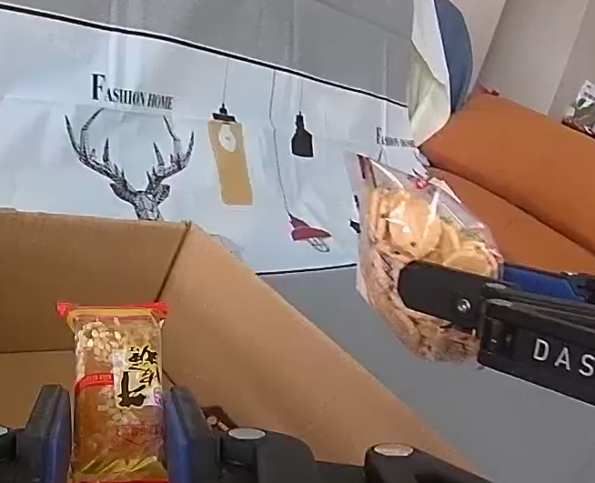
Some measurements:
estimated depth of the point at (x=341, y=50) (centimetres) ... 105.2
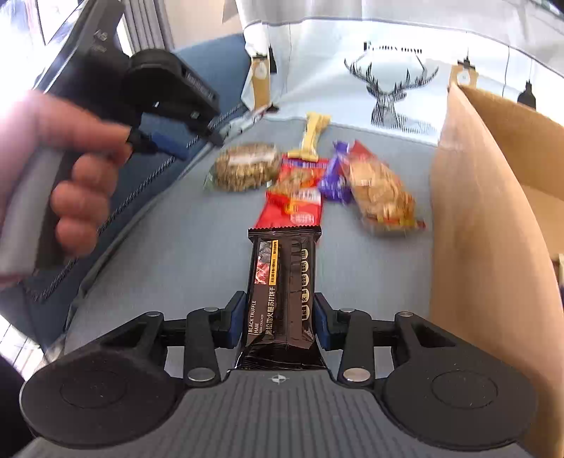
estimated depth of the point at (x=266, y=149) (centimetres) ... 31.7
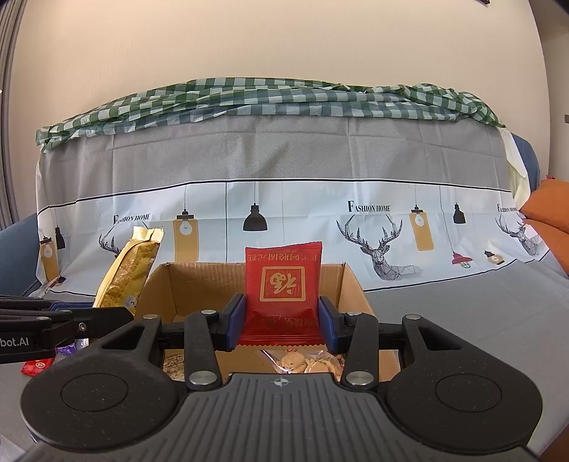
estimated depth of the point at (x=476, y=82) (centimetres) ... 75.1
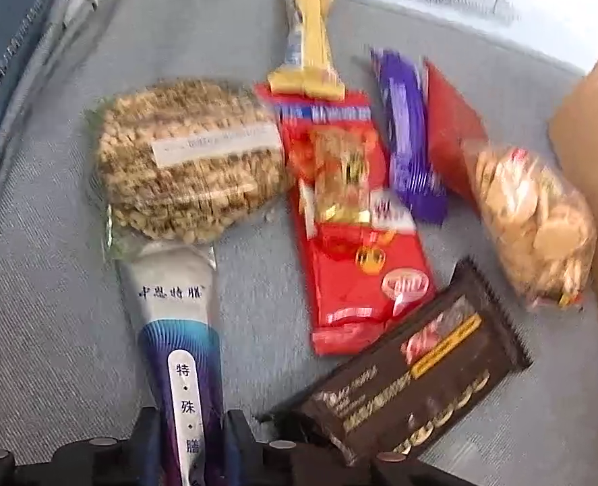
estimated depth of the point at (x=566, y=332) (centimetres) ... 23.1
